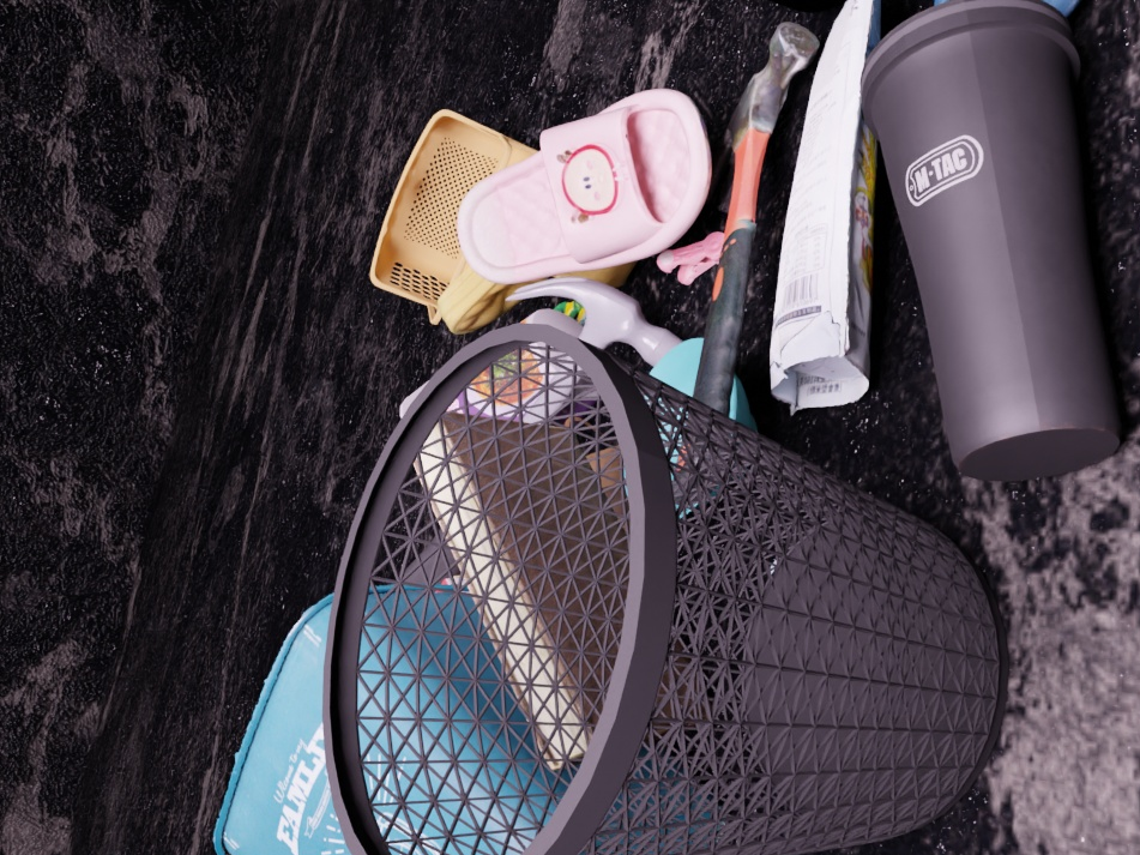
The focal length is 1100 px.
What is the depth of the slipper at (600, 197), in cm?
76.8
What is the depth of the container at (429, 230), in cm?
106.9
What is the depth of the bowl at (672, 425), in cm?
71.0
